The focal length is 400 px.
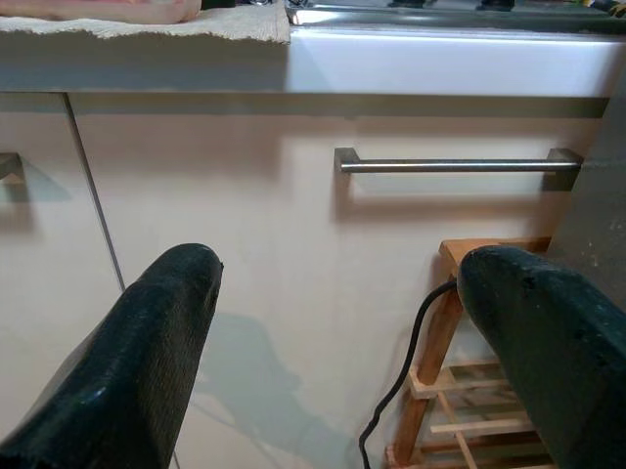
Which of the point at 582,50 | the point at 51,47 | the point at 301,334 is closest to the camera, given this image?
the point at 51,47

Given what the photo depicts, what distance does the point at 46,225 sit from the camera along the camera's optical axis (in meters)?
0.322

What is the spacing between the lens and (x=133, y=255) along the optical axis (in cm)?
34.5

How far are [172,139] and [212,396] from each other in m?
0.314

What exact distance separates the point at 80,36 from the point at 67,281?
0.225 m

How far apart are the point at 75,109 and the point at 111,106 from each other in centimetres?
2.6

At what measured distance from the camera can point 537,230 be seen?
365 millimetres

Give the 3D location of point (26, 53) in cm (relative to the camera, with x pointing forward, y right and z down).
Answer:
(22.8, -16.3, -10.1)

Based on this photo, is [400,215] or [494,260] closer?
[494,260]

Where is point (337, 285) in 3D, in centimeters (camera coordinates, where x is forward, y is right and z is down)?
(38.5, 2.5, 5.5)

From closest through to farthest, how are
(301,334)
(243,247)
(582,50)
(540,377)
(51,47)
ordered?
(540,377), (51,47), (582,50), (243,247), (301,334)

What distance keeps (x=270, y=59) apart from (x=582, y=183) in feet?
0.798

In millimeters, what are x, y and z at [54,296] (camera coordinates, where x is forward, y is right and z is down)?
(362, -236, 62)

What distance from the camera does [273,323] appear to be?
1.330 ft

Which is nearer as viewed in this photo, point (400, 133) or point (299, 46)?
point (299, 46)

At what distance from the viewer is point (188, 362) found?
0.081 metres

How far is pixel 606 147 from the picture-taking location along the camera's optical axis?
27.2 centimetres

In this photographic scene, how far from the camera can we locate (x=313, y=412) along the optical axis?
0.497 meters

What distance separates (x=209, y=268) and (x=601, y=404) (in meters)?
0.080

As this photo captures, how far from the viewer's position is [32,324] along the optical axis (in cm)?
37.8

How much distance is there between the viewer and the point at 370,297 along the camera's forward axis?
397 mm

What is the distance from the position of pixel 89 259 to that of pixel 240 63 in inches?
8.72

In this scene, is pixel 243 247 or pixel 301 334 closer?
pixel 243 247
